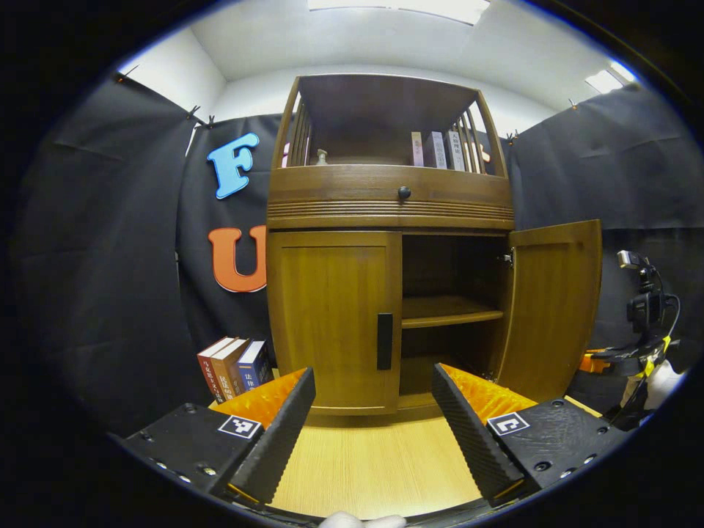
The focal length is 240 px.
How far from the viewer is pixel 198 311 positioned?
2.773ft

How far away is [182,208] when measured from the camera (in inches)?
32.16

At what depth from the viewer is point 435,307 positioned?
0.56m

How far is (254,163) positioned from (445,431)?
1254mm

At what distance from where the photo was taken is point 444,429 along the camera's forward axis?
42.8cm

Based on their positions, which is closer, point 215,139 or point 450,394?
point 450,394

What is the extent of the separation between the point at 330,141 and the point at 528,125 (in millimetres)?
1394

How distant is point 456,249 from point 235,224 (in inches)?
33.58

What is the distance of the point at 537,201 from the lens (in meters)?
0.89

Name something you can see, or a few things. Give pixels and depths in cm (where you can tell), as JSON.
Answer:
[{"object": "pale wood counter", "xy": [380, 469]}, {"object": "shoe cabinet", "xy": [390, 205], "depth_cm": 43.0}]

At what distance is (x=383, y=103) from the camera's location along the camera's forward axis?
576 mm

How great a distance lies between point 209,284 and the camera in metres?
0.85

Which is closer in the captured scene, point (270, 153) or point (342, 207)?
point (342, 207)

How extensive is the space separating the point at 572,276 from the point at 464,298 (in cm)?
37.9

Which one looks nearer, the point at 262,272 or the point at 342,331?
the point at 342,331

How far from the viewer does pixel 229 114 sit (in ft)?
2.77

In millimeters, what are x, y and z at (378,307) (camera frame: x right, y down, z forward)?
(51, 95, 441)

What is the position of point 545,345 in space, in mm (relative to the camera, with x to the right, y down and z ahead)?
(380, 186, 320)
